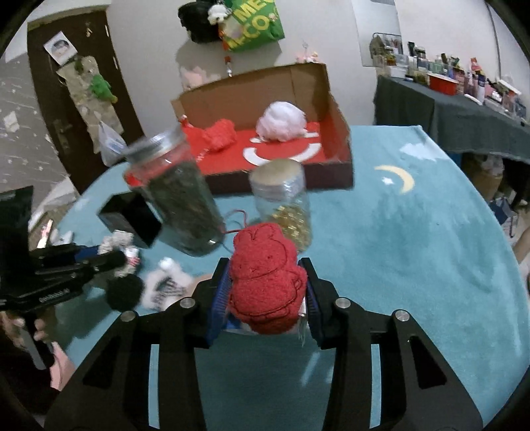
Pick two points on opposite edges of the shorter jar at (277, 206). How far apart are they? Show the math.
True size ≈ 4.0 cm
Edge pixels: (257, 210), (308, 202)
Size in pixels = sqrt((308 - 257)^2 + (210 - 202)^2) = 52 px
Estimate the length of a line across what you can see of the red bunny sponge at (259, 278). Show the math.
True size ≈ 3.7 cm
Edge pixels: (230, 277), (307, 280)
Size in pixels = sqrt((307 - 230)^2 + (280 - 277)^2) = 77 px
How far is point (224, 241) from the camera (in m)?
0.215
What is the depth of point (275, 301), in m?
0.082
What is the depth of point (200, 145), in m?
0.451
